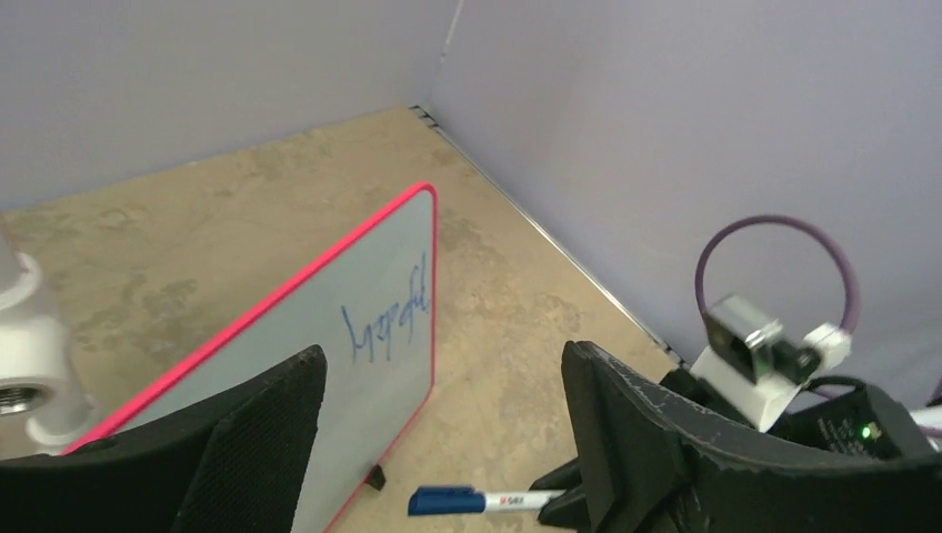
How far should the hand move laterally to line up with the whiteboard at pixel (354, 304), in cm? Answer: 8.0cm left.
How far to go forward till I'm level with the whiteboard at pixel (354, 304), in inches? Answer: Approx. 5.0in.
